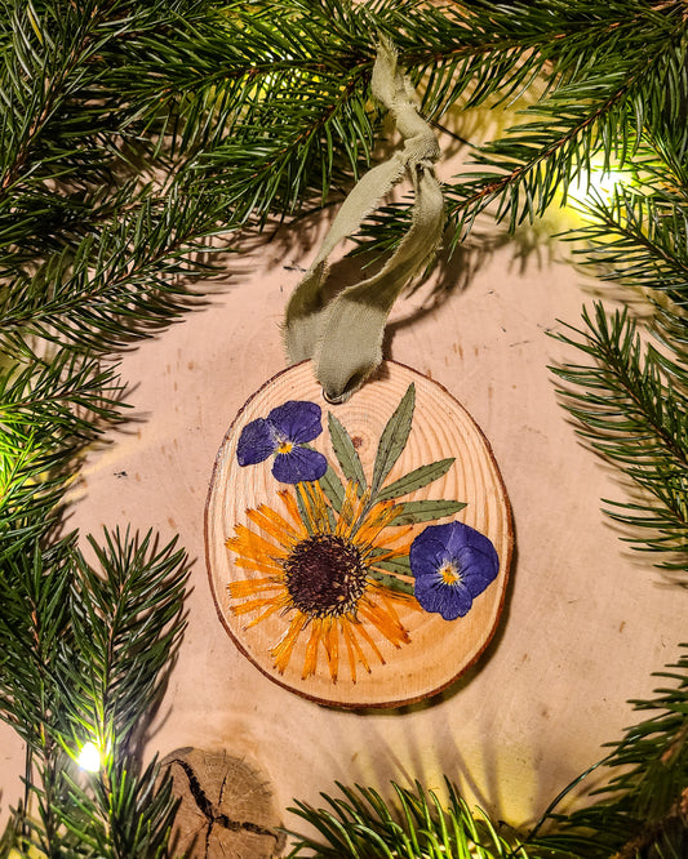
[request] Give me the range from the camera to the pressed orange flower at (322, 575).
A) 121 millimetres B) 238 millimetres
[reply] B)
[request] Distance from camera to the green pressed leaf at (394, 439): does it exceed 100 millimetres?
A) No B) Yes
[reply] B)
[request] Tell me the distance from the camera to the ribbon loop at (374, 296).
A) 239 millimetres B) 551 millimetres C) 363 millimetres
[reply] A)
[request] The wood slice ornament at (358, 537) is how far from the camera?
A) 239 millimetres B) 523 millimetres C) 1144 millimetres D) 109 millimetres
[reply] A)
